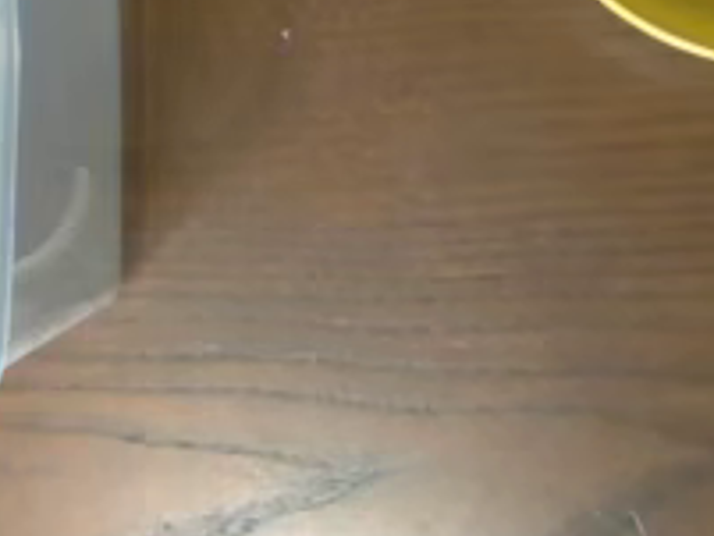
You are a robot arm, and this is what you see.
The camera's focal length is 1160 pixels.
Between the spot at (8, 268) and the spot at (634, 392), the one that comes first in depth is the spot at (8, 268).
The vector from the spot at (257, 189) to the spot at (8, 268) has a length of 0.094 meters.
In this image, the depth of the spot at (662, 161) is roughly 0.272 meters.
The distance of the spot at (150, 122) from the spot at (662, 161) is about 0.126 meters.
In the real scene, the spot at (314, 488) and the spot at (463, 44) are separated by 0.115 meters, point to point.
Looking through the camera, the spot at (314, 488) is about 0.292 meters away.
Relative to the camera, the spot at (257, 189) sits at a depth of 0.286 meters.
